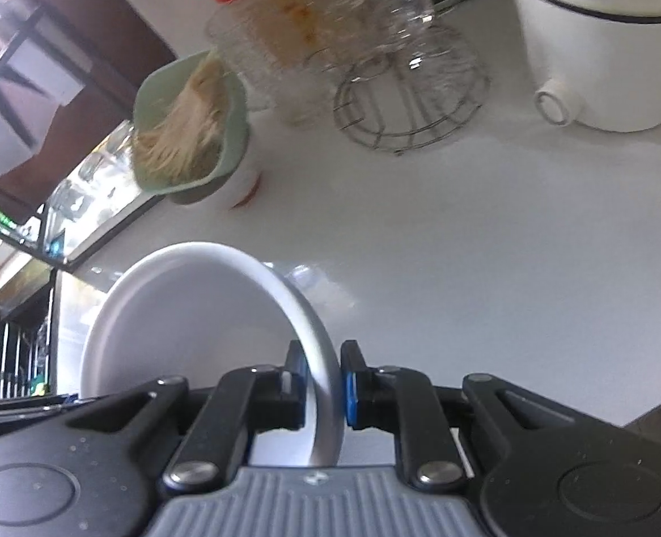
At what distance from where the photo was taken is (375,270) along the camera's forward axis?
1.163ft

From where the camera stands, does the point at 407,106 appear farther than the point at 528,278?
Yes

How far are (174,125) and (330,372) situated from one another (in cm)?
32.3

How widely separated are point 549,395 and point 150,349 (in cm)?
25.1

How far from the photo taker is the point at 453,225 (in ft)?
1.110

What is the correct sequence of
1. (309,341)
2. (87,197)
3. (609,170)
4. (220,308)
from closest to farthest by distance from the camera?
(309,341), (220,308), (609,170), (87,197)

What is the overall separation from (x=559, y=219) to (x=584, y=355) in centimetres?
10.9

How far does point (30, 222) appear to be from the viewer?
0.619 m

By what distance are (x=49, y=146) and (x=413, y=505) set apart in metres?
0.590

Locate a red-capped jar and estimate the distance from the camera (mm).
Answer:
(254, 8), 389 mm

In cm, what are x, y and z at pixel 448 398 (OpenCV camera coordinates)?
(2.7, 3.0, 9.1)

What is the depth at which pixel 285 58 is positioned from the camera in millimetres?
410

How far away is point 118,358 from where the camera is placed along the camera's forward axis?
6.15 inches

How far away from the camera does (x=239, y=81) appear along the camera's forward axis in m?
0.374

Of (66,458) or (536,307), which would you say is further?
(536,307)

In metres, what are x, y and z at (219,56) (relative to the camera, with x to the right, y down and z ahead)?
(-0.101, -0.193, 0.340)

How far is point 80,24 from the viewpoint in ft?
1.223

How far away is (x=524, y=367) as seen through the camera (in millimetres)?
271
